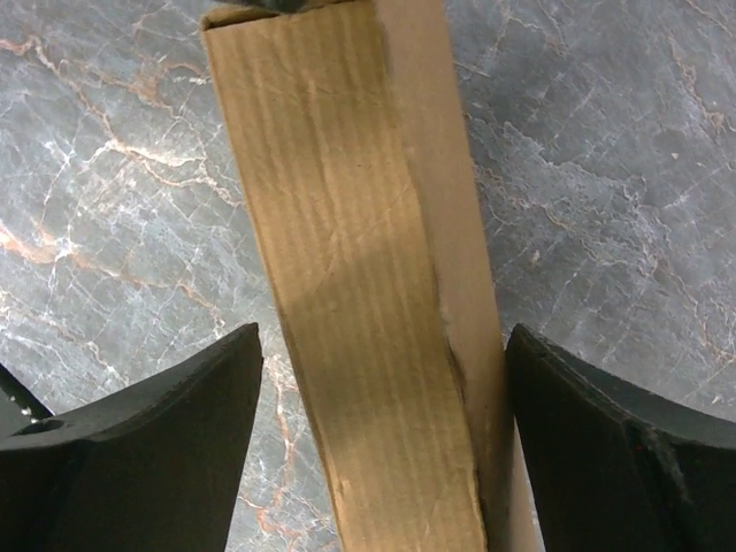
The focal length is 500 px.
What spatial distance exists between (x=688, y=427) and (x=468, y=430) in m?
0.060

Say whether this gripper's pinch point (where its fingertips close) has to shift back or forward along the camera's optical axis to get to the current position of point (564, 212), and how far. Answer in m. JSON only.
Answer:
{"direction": "forward", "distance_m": 0.067}

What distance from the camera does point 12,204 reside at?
0.717 ft

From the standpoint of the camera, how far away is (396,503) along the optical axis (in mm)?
136

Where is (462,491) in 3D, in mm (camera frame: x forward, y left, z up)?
(129, -25, -57)

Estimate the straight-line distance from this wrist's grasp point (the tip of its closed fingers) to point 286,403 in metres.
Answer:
0.107

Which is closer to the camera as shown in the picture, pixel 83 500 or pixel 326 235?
pixel 83 500

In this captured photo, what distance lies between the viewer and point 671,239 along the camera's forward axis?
219 mm

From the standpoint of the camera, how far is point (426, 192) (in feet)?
0.382

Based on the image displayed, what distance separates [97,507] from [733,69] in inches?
10.35

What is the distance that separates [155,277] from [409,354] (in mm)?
147

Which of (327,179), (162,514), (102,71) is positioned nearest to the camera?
(162,514)

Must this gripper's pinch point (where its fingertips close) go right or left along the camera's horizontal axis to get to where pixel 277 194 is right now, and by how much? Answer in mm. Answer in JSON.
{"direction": "left", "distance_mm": 26}

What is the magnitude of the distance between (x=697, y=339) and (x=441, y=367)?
17.5 centimetres

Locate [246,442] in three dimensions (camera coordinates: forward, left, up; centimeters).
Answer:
(13.3, 3.2, -4.4)

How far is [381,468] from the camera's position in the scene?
135 millimetres

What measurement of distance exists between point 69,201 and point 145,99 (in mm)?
56

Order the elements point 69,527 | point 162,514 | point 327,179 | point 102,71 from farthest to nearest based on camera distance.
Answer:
1. point 102,71
2. point 327,179
3. point 162,514
4. point 69,527

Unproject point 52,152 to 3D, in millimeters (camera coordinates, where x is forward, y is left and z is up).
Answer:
(214, 133, 52)

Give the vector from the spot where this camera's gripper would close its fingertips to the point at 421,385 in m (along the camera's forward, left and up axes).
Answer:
(-0.025, -0.009, -0.010)

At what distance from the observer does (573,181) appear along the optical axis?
214mm

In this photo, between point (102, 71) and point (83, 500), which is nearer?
point (83, 500)

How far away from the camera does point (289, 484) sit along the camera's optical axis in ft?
0.808

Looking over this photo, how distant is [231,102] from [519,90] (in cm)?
13.5

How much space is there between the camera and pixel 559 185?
214mm

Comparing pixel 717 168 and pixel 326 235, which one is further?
pixel 717 168

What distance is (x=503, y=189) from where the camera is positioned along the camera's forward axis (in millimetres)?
215
